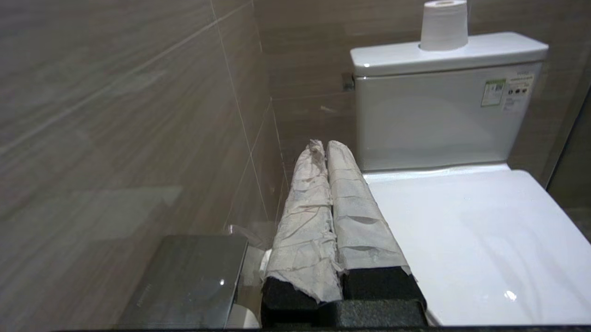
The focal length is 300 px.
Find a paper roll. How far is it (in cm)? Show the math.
Location: (443, 26)
Edges: (422, 25), (467, 25)
Apparent span = 467 - 422 = 45 px
True span: about 9.9 cm
Distance = focal length * true span / apparent span = 300 * 9.9 / 45 = 66.0 cm
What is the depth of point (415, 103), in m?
0.72
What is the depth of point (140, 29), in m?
0.34
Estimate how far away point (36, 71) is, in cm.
21.7
